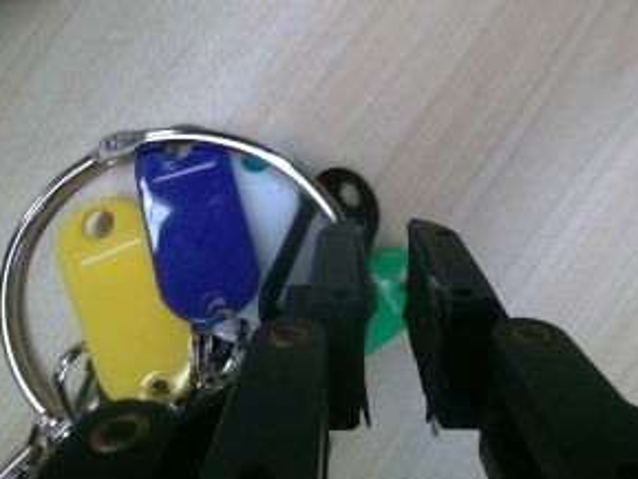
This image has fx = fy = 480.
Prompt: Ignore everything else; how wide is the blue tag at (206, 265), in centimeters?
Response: 2.1

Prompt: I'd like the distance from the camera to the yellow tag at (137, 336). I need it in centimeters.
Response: 10.3

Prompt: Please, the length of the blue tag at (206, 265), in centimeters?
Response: 3.8

